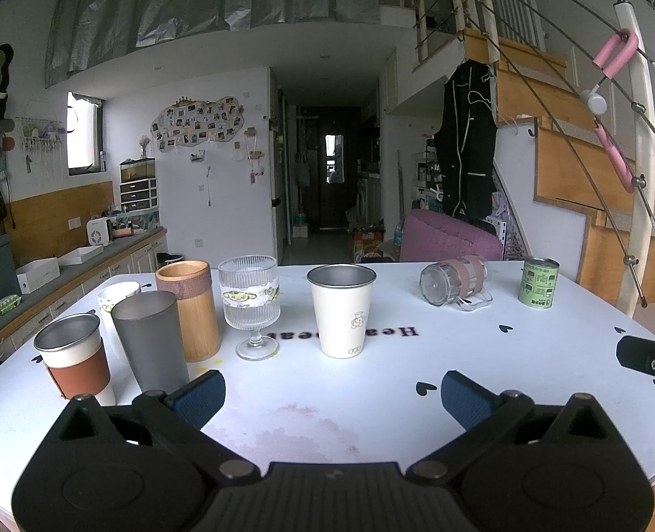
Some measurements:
From the camera, how far is the bamboo cup at 189,310? In mm, please.
=> 360 millimeters
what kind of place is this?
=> a room in a home
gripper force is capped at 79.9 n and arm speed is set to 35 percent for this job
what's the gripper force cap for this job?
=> 79.9 n
From where this photo was taken, how far away is the brown-sleeved cup at 73,354? In mm, please.
=> 228 millimeters
how far away is the spot at pixel 136,336 from the camera in this shot
In mm, please.
=> 263 millimeters
Could you work out the distance between the brown-sleeved cup at 73,354 and the grey tumbler at 149,340? In mm, please.
=> 82 millimeters
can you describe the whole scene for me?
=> a black gripper reaches over a white table with a mix of cups, a stemmed glass, a clear vessel on its side and a green can. behind it there's a long counter on the left, a wall covered with a cluster of photos, and a hallway leading to a dark door. wooden stairs with a cable railing go up on the right.
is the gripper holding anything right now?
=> no, nothing
